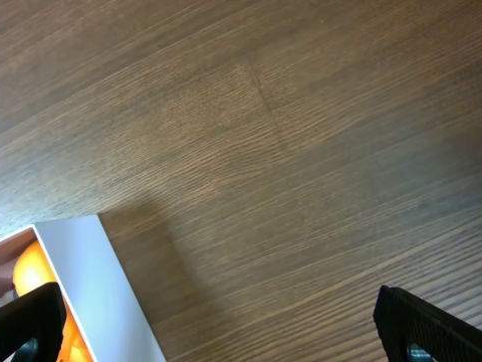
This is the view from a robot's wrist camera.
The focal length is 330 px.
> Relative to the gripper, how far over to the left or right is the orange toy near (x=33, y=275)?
Left 153mm
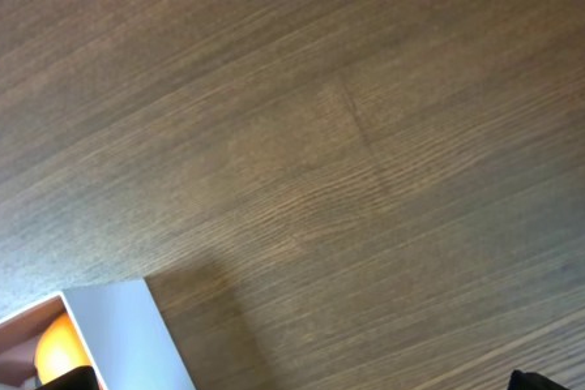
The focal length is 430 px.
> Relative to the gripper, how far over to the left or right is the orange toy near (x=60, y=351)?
Left 153mm
